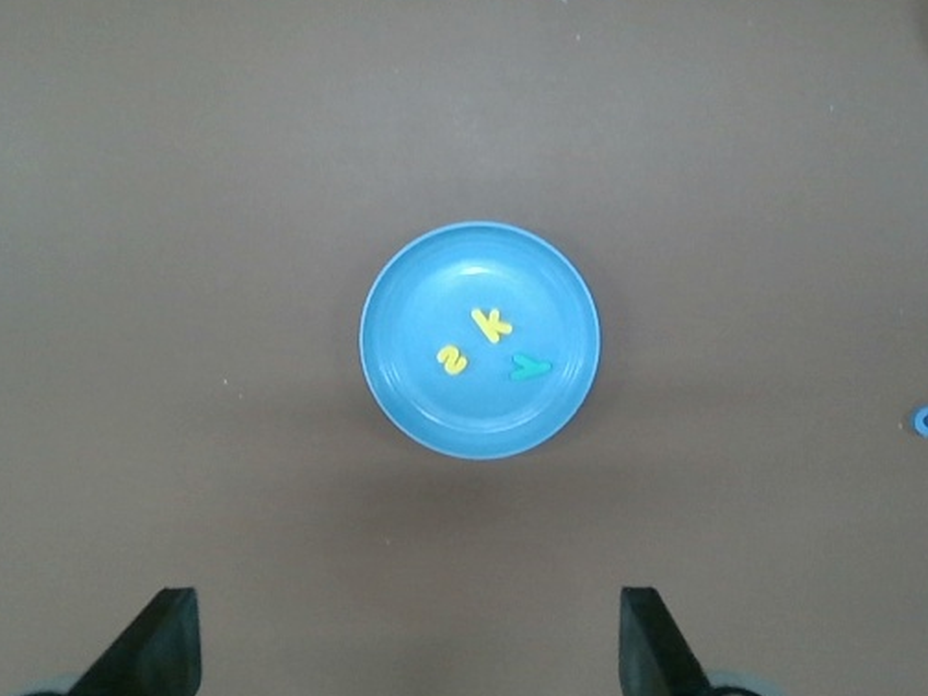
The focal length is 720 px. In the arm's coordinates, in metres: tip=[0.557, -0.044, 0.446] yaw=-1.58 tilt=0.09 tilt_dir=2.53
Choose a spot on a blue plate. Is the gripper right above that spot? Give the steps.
Blue plate: pixel (477, 317)
Spot straight below the gripper: (472, 320)
Offset right in the picture ≈ 0.004 m
Offset up in the picture ≈ 0.002 m
Picture right, in the arm's axes = (cos(yaw), sin(yaw)) = (cos(-1.58), sin(-1.58)) = (-0.009, -1.000)
Picture up, in the arm's axes = (-sin(yaw), cos(yaw)) = (1.000, -0.009)
Move = offset right × picture right + offset up × picture up = 0.004 × (-0.009, -1.000) + 0.002 × (1.000, -0.009) = (0.002, -0.004) m
Target = tip + move = (0.557, -0.044) + (0.002, -0.004) = (0.559, -0.048) m
Distance to move = √(0.002² + (-0.004)²) = 0.004 m
Lined up (within 0.02 m)? 0.004 < 0.02, so yes
